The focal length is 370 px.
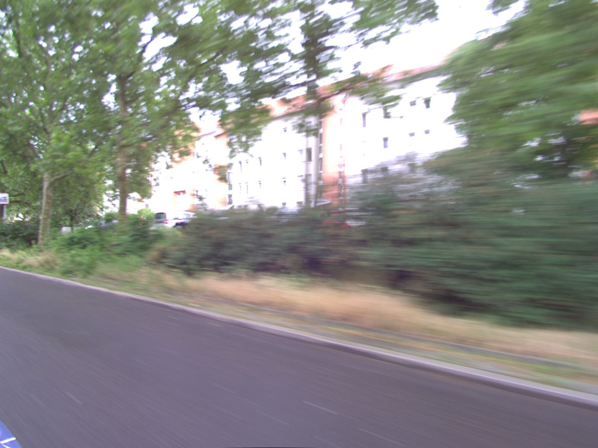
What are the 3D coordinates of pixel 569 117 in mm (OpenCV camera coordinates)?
(3226, -1237, 4697)

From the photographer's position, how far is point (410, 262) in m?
5.46

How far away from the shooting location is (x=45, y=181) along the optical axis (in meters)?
16.3

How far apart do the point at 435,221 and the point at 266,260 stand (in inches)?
116

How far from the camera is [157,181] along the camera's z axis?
1911 cm

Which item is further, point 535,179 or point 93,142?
point 93,142

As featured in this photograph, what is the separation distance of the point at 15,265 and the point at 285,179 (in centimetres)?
2918

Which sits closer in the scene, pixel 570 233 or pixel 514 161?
pixel 570 233

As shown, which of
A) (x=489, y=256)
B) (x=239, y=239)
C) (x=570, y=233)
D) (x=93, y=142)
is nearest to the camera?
(x=570, y=233)

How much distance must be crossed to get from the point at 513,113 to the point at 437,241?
1.97m

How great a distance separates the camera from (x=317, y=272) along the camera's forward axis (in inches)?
276

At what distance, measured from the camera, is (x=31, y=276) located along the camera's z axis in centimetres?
1170

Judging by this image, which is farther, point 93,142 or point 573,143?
point 93,142

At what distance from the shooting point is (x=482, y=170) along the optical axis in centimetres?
496

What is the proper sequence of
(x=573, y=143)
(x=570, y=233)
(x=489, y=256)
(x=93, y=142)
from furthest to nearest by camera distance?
(x=93, y=142) → (x=573, y=143) → (x=489, y=256) → (x=570, y=233)

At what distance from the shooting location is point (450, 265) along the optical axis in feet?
16.3

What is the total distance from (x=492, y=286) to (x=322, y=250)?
2.60 m

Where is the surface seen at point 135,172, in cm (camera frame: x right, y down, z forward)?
(-637, -196, 1407)

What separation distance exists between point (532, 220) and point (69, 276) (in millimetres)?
11386

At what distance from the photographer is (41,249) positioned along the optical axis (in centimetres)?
1522

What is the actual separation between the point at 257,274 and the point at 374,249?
3043 millimetres

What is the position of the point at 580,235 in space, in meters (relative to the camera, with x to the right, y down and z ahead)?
(3.03, 0.12, 4.24)

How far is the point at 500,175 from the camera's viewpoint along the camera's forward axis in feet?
16.0
